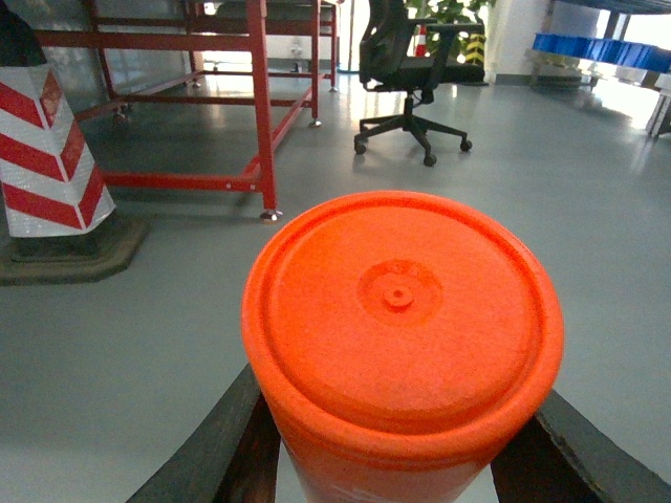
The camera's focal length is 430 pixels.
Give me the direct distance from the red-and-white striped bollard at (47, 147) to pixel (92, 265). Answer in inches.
12.6 in.

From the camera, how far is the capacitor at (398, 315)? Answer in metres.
0.065 m.

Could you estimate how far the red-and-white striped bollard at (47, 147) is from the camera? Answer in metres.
1.052 m.

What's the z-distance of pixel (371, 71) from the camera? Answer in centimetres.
197.9 cm.

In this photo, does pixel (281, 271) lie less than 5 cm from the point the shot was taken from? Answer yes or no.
No.

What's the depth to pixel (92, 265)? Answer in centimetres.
115.4 cm.

